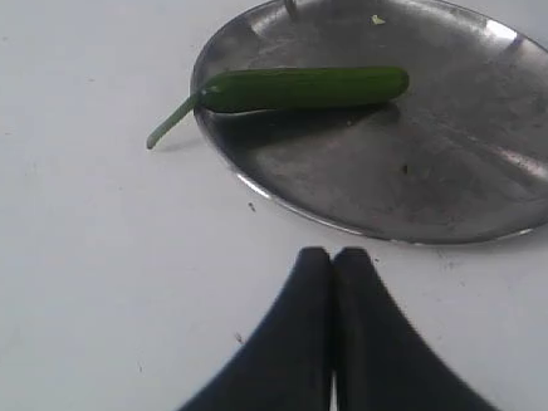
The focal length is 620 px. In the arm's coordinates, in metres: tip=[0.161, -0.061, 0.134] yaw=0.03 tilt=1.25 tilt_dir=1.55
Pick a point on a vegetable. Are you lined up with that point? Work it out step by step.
Vegetable: at (302, 89)
Spot straight below the gripper: below the picture
Gap right in the picture ≈ 0.000 m
Gap up in the picture ≈ 0.211 m
Picture right, in the arm's axes = (cos(yaw), sin(yaw)) = (cos(0.03), sin(0.03)) = (1.000, 0.030)
Picture up, in the arm's axes = (-sin(yaw), cos(yaw)) = (-0.030, 1.000)
Move = gap right × picture right + gap up × picture up = 0.000 × (1.000, 0.030) + 0.211 × (-0.030, 1.000) = (-0.006, 0.211) m
Target = tip + move = (0.161, -0.061) + (-0.006, 0.211) = (0.155, 0.150) m
Length of the move = √((-0.006)² + 0.211²) = 0.211 m
Lined up (within 0.02 m)? 0.211 ≥ 0.02, so no
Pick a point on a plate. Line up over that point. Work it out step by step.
Plate: at (478, 169)
Spot straight below the gripper: below the picture
Gap right in the picture ≈ 0.100 m
Gap up in the picture ≈ 0.178 m
Picture right, in the arm's axes = (cos(yaw), sin(yaw)) = (cos(0.03), sin(0.03)) = (1.000, 0.030)
Picture up, in the arm's axes = (-sin(yaw), cos(yaw)) = (-0.030, 1.000)
Move = gap right × picture right + gap up × picture up = 0.100 × (1.000, 0.030) + 0.178 × (-0.030, 1.000) = (0.095, 0.181) m
Target = tip + move = (0.161, -0.061) + (0.095, 0.181) = (0.256, 0.120) m
Length of the move = √(0.095² + 0.181²) = 0.204 m
Lined up before moving (within 0.02 m)? 0.204 ≥ 0.02, so no
